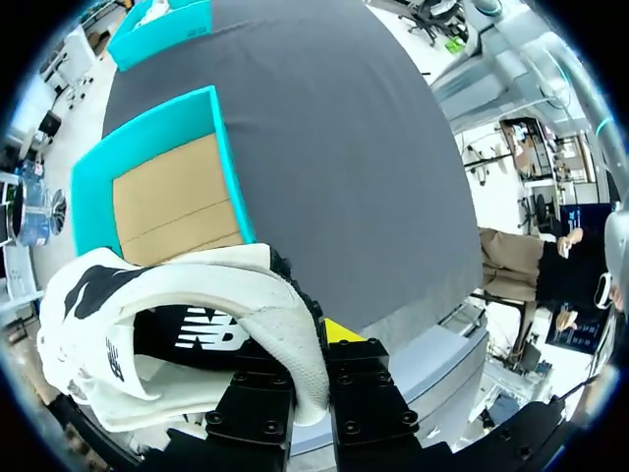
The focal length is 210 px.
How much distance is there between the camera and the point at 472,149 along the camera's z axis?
60.72 inches

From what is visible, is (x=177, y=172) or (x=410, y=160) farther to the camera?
(x=410, y=160)

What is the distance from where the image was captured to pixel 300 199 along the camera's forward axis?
385mm

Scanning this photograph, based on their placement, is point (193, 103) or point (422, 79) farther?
point (422, 79)

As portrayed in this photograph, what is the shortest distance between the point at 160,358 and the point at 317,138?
42.8cm

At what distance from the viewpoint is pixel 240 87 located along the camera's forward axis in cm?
34.3

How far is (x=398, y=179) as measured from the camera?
0.440 metres

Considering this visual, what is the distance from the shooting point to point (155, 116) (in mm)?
201

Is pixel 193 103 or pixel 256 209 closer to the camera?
pixel 193 103

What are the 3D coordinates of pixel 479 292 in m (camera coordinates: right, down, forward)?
(1.403, 0.434, 1.298)

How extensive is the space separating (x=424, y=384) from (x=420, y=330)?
1.060 ft

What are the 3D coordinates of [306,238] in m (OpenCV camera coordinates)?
(-0.012, -0.005, 0.390)

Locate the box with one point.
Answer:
(223, 167)

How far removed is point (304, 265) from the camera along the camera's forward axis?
390 millimetres

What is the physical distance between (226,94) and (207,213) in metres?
0.265

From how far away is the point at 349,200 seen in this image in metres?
0.410

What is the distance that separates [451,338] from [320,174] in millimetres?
896

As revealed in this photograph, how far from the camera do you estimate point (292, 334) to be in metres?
0.077
